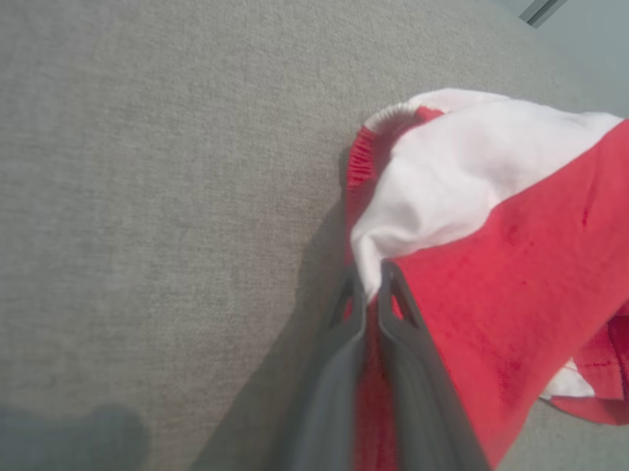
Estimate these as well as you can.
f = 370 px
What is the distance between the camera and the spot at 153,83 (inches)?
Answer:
About 5.2 inches.
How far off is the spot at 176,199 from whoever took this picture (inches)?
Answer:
About 4.7 inches.
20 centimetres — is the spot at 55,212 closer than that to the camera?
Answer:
Yes.
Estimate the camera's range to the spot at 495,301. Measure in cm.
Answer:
About 11.1 centimetres.
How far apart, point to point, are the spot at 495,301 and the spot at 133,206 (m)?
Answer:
About 0.114 metres.
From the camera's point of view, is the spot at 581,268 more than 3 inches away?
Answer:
Yes.
